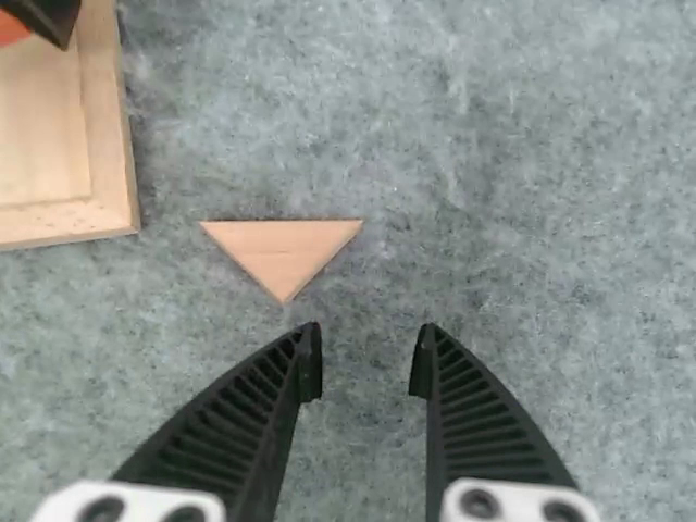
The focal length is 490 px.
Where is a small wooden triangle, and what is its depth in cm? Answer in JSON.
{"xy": [281, 251], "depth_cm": 14.6}
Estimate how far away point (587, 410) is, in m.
0.160
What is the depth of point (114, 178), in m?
0.142
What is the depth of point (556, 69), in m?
0.178
